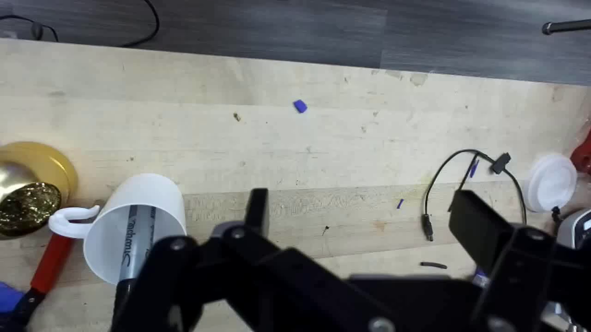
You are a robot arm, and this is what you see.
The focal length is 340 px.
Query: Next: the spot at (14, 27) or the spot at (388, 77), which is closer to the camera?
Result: spot at (388, 77)
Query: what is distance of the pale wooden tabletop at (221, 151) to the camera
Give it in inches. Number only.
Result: 13.4
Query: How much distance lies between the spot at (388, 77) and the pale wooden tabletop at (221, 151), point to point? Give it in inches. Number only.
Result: 7.8
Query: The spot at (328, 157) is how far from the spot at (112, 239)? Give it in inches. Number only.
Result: 8.8
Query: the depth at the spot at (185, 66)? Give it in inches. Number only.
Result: 12.1
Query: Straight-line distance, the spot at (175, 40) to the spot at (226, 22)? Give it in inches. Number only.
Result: 6.6
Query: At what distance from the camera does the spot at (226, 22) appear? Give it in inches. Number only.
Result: 42.2
